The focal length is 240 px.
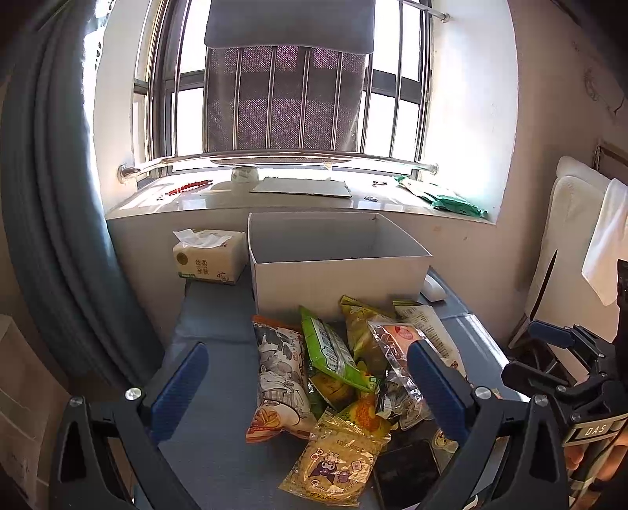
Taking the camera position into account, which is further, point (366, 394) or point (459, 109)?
point (459, 109)

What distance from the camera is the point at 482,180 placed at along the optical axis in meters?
0.657

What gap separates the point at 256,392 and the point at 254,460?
3.66 inches

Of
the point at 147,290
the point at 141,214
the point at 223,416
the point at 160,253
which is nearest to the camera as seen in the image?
the point at 223,416

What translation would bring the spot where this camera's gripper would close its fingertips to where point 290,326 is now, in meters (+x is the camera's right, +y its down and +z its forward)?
(-0.026, 0.040, 0.188)

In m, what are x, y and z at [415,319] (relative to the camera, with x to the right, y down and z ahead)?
(0.160, 0.072, 0.334)

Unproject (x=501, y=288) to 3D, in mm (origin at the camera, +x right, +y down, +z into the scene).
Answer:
(827, 72, 794)

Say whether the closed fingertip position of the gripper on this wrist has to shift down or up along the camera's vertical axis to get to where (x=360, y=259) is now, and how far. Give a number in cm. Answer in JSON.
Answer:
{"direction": "up", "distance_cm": 5.2}

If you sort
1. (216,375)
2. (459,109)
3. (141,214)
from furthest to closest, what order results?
1. (459,109)
2. (141,214)
3. (216,375)

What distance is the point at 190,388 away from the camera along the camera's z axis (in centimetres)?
8.3

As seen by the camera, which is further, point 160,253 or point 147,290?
point 147,290

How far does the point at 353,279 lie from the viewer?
35.3 cm

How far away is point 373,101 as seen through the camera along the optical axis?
0.773 metres

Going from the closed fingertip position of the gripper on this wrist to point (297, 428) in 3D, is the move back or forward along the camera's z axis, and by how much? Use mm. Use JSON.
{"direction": "forward", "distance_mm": 72}

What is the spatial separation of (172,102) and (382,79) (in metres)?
0.887

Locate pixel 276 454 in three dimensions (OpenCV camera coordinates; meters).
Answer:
(-0.036, 0.199, 0.207)

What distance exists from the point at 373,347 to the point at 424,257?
0.173 metres

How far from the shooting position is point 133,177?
0.647m

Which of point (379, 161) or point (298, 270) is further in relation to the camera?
point (379, 161)

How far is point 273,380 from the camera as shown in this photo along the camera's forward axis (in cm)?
22.8

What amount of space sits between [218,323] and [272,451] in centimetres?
22.5

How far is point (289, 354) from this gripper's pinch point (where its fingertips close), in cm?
14.8

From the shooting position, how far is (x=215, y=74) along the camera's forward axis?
0.638 m

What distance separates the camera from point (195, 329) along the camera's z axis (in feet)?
1.155

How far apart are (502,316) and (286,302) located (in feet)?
3.828

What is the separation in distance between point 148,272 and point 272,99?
74.0cm

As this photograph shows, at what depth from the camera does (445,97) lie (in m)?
0.725
